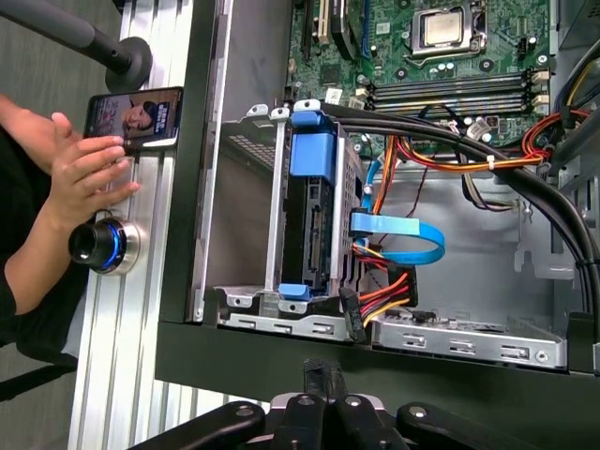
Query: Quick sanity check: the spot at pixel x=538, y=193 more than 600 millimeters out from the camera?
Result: No.
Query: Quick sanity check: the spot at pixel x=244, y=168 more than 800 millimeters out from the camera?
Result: No.
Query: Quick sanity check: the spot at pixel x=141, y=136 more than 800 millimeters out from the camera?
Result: No.
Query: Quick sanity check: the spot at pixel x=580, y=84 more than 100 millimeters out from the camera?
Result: Yes.
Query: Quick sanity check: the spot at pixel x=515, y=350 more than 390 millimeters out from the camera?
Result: No.
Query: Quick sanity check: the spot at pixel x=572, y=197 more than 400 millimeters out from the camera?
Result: No.
